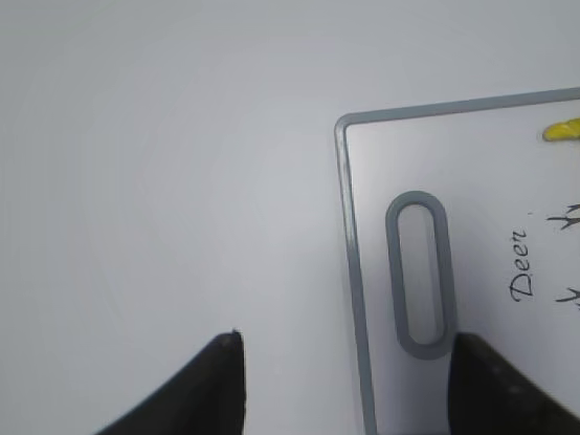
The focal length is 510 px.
Q1. does the tool need to go right to center on the board seen at column 466, row 240
1. No
2. Yes
A1. 2. Yes

Q2. By how much should the gripper move forward to bring its tips level with the board seen at column 466, row 240?
1. 15.0 in
2. 8.6 in
A2. 2. 8.6 in

